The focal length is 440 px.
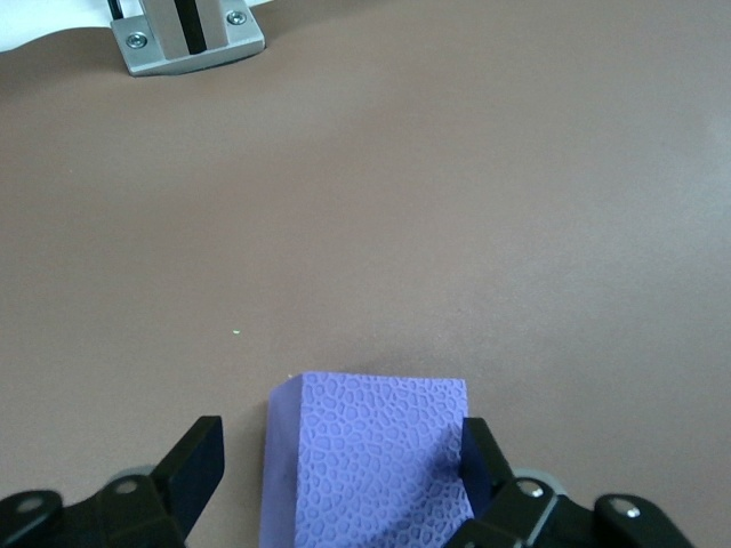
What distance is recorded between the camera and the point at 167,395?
19.7 centimetres

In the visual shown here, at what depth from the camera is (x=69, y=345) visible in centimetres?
19.9

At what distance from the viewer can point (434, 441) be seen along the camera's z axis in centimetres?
15.5

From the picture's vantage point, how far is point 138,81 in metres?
0.253

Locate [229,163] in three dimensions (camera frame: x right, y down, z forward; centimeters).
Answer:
(-7.7, -6.3, 24.2)

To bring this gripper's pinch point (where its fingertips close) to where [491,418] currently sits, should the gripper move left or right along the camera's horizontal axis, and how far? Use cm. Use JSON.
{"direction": "right", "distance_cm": 6.9}

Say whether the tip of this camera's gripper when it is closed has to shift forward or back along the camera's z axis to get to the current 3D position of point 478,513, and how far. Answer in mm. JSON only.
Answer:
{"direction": "back", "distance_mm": 35}

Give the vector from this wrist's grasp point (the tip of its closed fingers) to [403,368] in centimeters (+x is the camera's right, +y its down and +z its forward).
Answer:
(2.7, -1.9, 5.1)

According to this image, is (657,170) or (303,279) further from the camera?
(657,170)

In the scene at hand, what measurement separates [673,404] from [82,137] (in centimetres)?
34.2

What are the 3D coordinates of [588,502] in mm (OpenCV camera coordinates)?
(102, 104, 204)

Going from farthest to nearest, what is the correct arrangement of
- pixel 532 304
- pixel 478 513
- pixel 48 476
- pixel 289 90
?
pixel 289 90, pixel 532 304, pixel 48 476, pixel 478 513

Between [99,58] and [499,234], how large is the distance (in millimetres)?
252

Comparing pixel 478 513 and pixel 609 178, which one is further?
pixel 609 178

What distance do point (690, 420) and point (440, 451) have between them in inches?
6.20

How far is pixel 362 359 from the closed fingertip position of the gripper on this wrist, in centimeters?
5.6

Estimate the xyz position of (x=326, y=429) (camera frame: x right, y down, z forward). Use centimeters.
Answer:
(-1.4, 5.0, 14.8)

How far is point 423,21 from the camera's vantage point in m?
0.300

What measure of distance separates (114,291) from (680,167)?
1.116 feet

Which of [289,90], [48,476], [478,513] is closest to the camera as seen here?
[478,513]

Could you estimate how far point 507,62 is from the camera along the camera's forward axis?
29.7 centimetres

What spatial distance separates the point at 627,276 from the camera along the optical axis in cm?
25.0

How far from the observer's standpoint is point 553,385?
0.728 ft

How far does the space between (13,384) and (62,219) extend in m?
0.080

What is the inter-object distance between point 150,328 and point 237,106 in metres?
0.135

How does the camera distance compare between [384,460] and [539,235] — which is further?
[539,235]

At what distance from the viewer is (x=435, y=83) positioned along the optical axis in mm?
281
